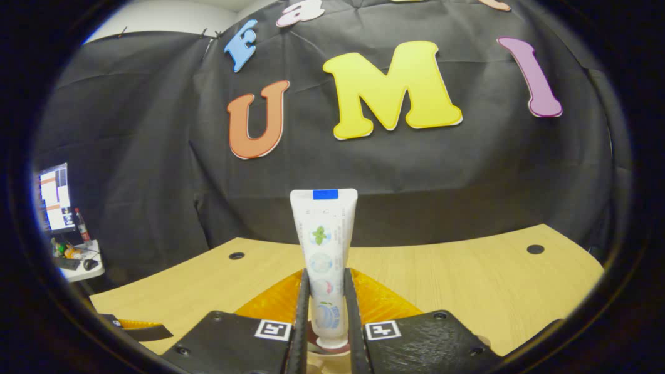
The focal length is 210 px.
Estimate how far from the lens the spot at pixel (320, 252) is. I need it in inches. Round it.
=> The camera is 5 in from the spot at pixel (320, 252).
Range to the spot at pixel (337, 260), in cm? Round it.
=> Estimated at 12 cm.
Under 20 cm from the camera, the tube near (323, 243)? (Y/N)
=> Y
